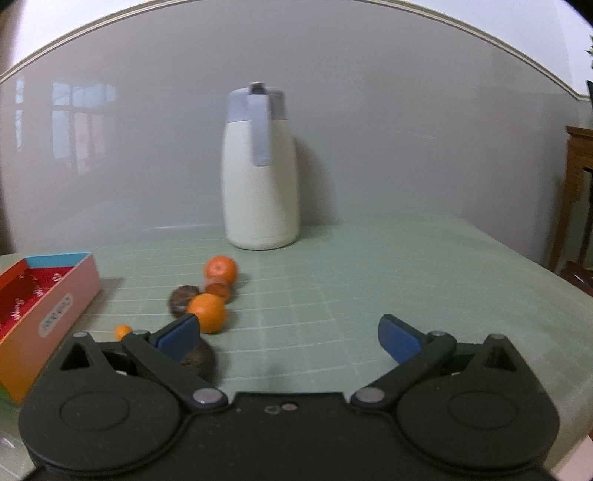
Q: From where the camera stands, is the point at [292, 319] or the point at [164, 112] closer?
A: point at [292, 319]
Q: Is the point at [308, 53] less than 20 centimetres away from where the picture was taken? Reply YES or NO.
A: NO
Q: Need depth of the point at [190, 97] from the camera. Use cm. Number only.
A: 43.6
Q: Estimate how far from the lens the point at [113, 262] is. Use cm. Number only.
A: 40.5
Q: how much further is the point at [138, 56] than the point at [312, 375] from the cam
Use cm. Number only.
A: 18.5
